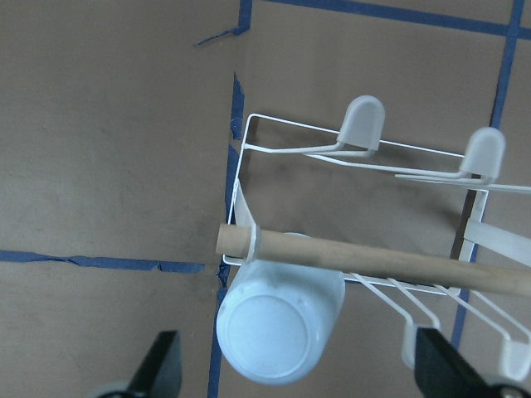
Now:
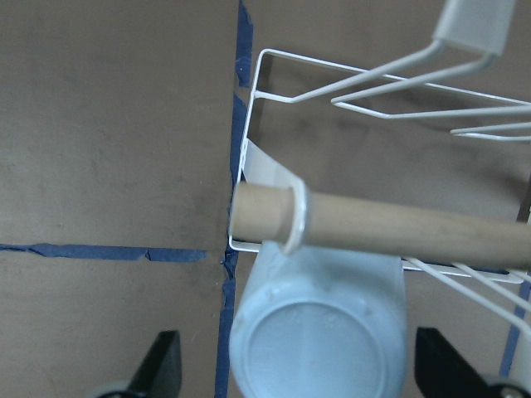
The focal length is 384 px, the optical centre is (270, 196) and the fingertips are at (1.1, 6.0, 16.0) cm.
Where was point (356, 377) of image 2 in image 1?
[293, 342]
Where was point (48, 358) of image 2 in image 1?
[77, 348]
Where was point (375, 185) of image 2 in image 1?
[338, 214]
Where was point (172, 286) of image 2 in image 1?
[177, 292]
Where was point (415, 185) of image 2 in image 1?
[369, 215]
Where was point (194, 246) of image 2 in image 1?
[196, 260]
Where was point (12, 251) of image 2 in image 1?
[55, 261]
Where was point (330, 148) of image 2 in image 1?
[302, 186]
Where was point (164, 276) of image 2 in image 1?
[172, 283]
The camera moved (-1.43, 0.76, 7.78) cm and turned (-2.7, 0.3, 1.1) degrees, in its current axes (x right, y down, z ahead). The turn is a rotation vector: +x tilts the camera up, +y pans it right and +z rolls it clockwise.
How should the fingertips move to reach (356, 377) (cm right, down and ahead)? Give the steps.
Same point in image 1: (293, 342)
Lens distortion: small
Without the rotation = (293, 342) rotated by (2.7, -0.3, -1.1) degrees = (293, 321)
Shift in x = 293 − 356 = -63 px
Pixels from centre = 293 − 270 = 23 px
Depth = (focal length × move right − pixels from centre × move ahead) / shift = (384 × (-1.43) − 23 × 7.78) / (-63) = (-549.12 − 178.94) / (-63) = -728.06 / (-63) = 11.6 cm
Right of the camera = (x − centre x) × depth / focal length = (356 − 270) × 11.6 / 384 = 2.6 cm
Down from the camera = (y − centre y) × depth / focal length = (377 − 196) × 11.6 / 384 = 5.5 cm
From the fingertips = (right, down, depth) − fingertips = (2.6, 5.5, 11.6) − (1.1, 6.0, 16.0) = (1.5, -0.5, -4.4) cm
Is that point where the fingertips would close? maybe
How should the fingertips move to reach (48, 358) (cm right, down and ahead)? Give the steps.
Same point in image 1: (77, 348)
Lens distortion: small
Without the rotation = (77, 348) rotated by (2.7, -0.3, -1.1) degrees = (81, 331)
Shift in x = 81 − 48 = 33 px
Pixels from centre = 81 − 270 = -189 px
Depth = (focal length × move right − pixels from centre × move ahead) / shift = (384 × (-1.43) − (-189) × 7.78) / 33 = (-549.12 − (-1470.42)) / 33 = 921.3 / 33 = 27.9 cm
Right of the camera = (x − centre x) × depth / focal length = (48 − 270) × 27.9 / 384 = -16.1 cm
Down from the camera = (y − centre y) × depth / focal length = (358 − 196) × 27.9 / 384 = 11.8 cm
From the fingertips = (right, down, depth) − fingertips = (-16.1, 11.8, 27.9) − (1.1, 6.0, 16.0) = (-17.2, 5.8, 11.9) cm
Is that point where the fingertips would close? no
